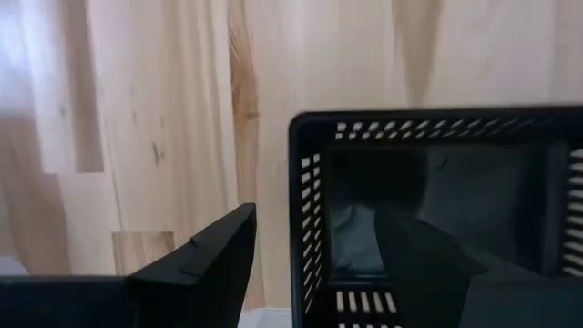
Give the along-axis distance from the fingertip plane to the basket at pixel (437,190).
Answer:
~56 mm
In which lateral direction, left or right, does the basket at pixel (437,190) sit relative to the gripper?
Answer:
right
